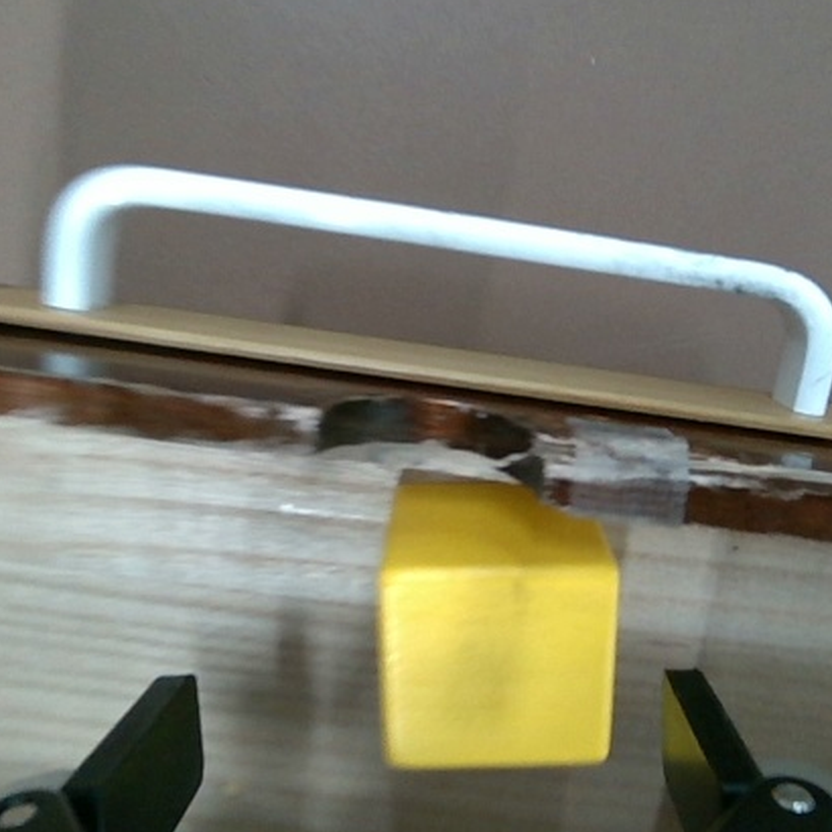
<question>Left or right: where is the yellow block seen at (494,624) relative to the jaws?</question>
<answer>right</answer>
<question>Find a handle. Give the pixel, then the depth in metres.</question>
<answer>(439,232), 0.156 m</answer>
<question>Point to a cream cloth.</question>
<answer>cream cloth not found</answer>
